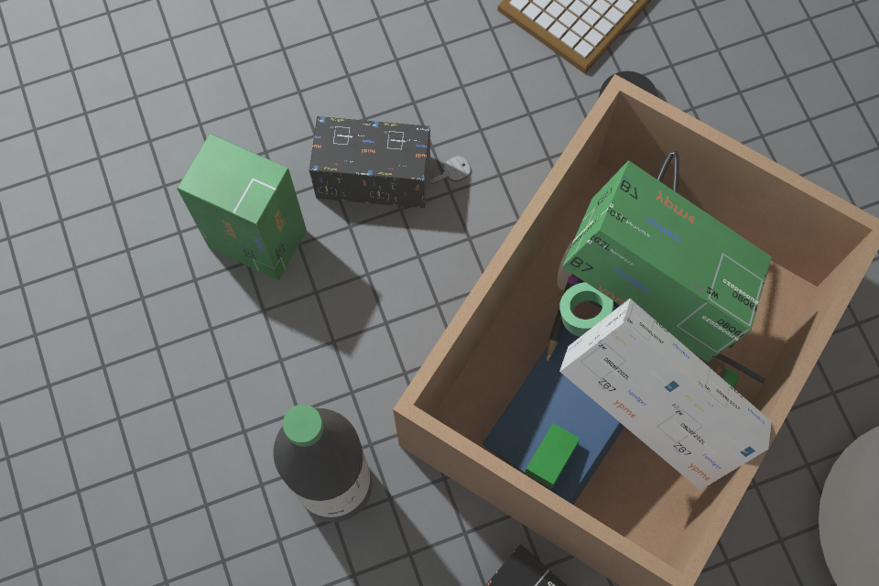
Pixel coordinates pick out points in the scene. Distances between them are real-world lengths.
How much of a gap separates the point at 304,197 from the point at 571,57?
346 millimetres

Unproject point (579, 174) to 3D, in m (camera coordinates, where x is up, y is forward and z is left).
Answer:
(0.124, 1.200, -0.146)

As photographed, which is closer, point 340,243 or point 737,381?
point 737,381

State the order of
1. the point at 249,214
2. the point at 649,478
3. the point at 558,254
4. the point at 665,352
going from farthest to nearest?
the point at 558,254
the point at 649,478
the point at 249,214
the point at 665,352

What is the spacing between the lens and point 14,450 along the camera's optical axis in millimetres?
1189

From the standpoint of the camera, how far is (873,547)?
115.5 cm

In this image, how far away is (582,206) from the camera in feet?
4.17

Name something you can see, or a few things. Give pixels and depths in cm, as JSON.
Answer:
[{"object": "box", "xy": [244, 206], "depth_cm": 109.8}]

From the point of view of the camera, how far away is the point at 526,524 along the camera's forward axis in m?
1.15

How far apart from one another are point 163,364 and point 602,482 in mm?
475

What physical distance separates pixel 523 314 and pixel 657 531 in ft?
0.86

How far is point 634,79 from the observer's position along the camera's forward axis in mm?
1304

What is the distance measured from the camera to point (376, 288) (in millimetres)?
1245

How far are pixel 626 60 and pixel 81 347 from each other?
0.69 meters

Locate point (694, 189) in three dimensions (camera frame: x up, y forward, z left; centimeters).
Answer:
(10.9, 121.6, -26.9)

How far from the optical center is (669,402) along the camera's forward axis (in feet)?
3.28

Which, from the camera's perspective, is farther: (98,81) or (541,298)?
(98,81)

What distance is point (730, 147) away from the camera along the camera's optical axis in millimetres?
1111
